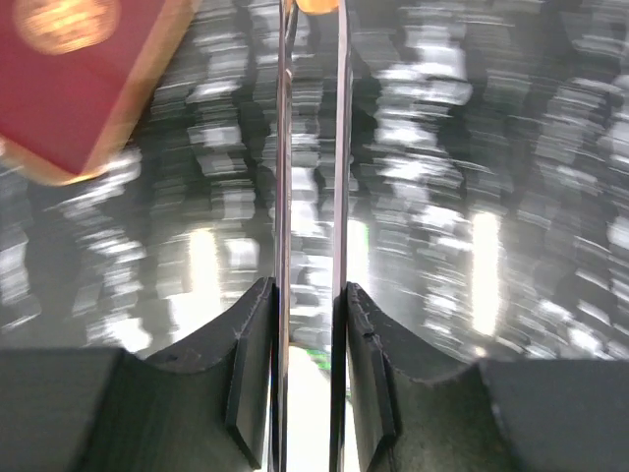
Give the depth of the spot at pixel x=508, y=304 relative to the camera.
Estimated at 36.8 centimeters.

Give the 3D distance separating the spot at pixel x=105, y=218 and the spot at pixel x=268, y=112.
Straight line: 16.7 centimeters.

What's the length of the vector from the spot at pixel x=135, y=107 to the spot at pixel x=508, y=304?
About 38.1 centimeters, straight-line.

Tell me the distance from the camera to the spot at pixel x=268, y=112.
Its depth is about 32.5 centimeters.

From the camera, how far is the spot at pixel x=432, y=20?
Close to 32.5 centimeters.

Please report the distance between the lens and the spot at pixel x=221, y=197.
It's 33.2 centimeters away.

Along the viewing direction, how far away is the spot at pixel x=398, y=111?
Maybe 33.4 centimeters.

Can you tell how far the spot at pixel x=105, y=218 is from the camera?
Approximately 32.7 centimeters.

